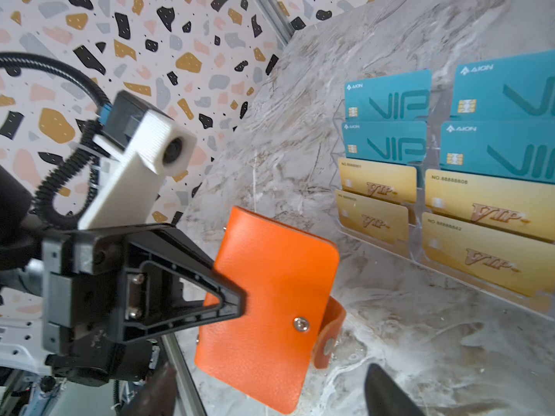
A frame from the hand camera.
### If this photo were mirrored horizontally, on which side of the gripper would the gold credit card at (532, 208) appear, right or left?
left

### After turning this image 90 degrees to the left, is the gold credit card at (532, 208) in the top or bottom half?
top

